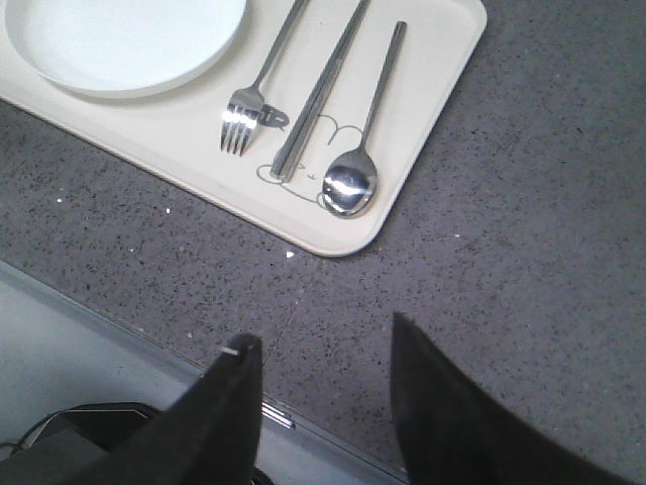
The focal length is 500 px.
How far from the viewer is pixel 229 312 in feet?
1.00

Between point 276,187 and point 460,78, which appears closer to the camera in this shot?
point 276,187

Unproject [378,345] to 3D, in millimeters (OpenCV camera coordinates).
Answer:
(35, 69, 301)

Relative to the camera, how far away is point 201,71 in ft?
1.21

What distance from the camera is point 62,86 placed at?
1.189 ft

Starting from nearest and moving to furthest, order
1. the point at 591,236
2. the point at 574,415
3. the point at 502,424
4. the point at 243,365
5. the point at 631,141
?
the point at 502,424 → the point at 243,365 → the point at 574,415 → the point at 591,236 → the point at 631,141

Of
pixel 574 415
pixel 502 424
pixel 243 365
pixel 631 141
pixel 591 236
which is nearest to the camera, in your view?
pixel 502 424

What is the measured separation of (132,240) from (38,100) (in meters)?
0.14

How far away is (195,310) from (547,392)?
0.21 m

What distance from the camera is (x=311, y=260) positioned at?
1.058ft

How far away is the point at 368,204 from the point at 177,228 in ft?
0.42

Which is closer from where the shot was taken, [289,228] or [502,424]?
[502,424]

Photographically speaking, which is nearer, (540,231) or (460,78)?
(540,231)

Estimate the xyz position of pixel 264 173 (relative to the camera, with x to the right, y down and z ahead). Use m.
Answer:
(-0.038, -0.040, 0.347)

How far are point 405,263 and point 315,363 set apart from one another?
87 mm

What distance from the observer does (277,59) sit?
39.0 centimetres

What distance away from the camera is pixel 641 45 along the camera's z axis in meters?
0.41

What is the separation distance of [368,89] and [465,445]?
34.1 centimetres

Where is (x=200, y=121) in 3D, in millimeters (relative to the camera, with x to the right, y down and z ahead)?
(-87, -79, 363)

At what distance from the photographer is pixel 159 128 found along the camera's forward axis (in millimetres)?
359

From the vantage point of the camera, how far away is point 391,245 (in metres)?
0.33

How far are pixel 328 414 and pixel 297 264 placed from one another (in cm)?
9.3

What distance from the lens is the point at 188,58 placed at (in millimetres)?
384
